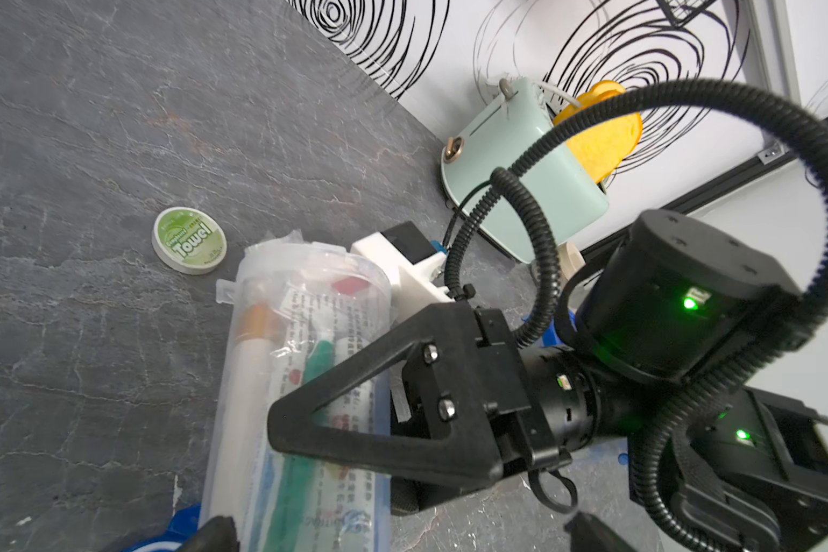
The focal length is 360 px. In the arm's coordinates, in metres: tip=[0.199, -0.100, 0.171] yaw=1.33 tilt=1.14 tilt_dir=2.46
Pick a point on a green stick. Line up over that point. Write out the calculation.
Green stick: at (295, 464)
Where the gripper would land: (321, 526)
Offset right in the image ≈ -0.009 m
Offset up in the image ≈ 0.017 m
Image right, in the arm's axes = (cos(yaw), sin(yaw)) = (cos(1.33), sin(1.33)) = (0.238, 0.971)
Image up, in the arm's axes = (-sin(yaw), cos(yaw)) = (-0.971, 0.238)
Move = offset right × image right + offset up × image up = -0.009 × (0.238, 0.971) + 0.017 × (-0.971, 0.238) = (-0.019, -0.005) m
New position = tip + move = (0.199, -0.100) + (-0.019, -0.005) = (0.180, -0.105) m
Length of the move = √((-0.019)² + (-0.005)²) = 0.01965 m
Lined up before moving (within 0.02 m)? 0.01965 < 0.02, so yes
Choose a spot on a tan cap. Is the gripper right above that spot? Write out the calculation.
Tan cap: at (256, 322)
Where the gripper would land: (321, 526)
Offset right in the image ≈ -0.025 m
Offset up in the image ≈ 0.072 m
Image right, in the arm's axes = (cos(yaw), sin(yaw)) = (cos(1.33), sin(1.33)) = (0.238, 0.971)
Image up, in the arm's axes = (-sin(yaw), cos(yaw)) = (-0.971, 0.238)
Move = offset right × image right + offset up × image up = -0.025 × (0.238, 0.971) + 0.072 × (-0.971, 0.238) = (-0.076, -0.007) m
New position = tip + move = (0.199, -0.100) + (-0.076, -0.007) = (0.123, -0.107) m
Length of the move = √((-0.076)² + (-0.007)²) = 0.076 m
Lined up (within 0.02 m)? 0.076 ≥ 0.02, so no
